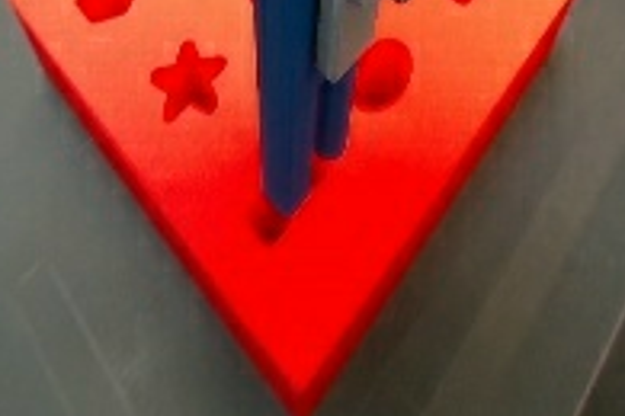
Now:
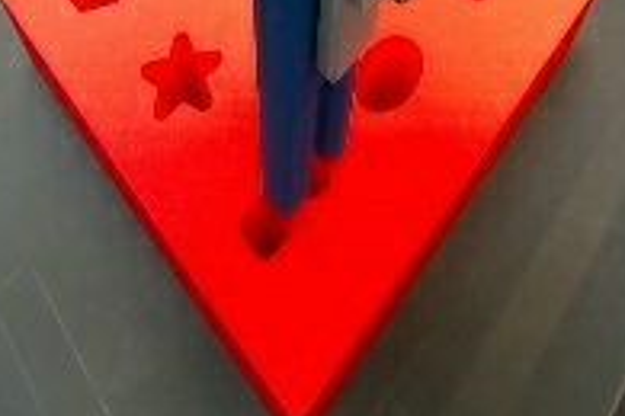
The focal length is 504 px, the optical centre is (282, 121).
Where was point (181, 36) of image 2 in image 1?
[187, 44]
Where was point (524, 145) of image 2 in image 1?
[508, 140]
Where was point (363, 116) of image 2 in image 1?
[359, 116]
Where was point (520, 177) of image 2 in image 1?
[505, 170]
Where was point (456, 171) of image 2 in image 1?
[443, 162]
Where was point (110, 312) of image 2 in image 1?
[123, 303]
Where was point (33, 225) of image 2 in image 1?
[49, 225]
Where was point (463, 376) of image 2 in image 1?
[453, 353]
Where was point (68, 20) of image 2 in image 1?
[81, 31]
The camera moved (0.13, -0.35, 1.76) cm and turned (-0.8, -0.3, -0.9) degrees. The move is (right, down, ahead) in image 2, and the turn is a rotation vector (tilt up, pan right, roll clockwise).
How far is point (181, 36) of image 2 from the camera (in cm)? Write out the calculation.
In image 1: (187, 44)
Lens distortion: small, but non-square pixels can throw off triangulation
Estimated depth ≈ 24.1 cm
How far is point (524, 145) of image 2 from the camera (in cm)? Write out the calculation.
In image 1: (508, 140)
Lens distortion: small
Without the rotation = (508, 140) rotated by (0.8, 0.3, 0.9) degrees = (511, 137)
Shift in x = 511 - 524 = -13 px
Pixels from centre = 511 - 282 = 229 px
Depth = (focal length × move right - pixels from centre × move ahead) / shift = (504 × 0.13 - 229 × 1.76) / (-13) = (65.52 - 403.04) / (-13) = -337.52 / (-13) = 26.0 cm
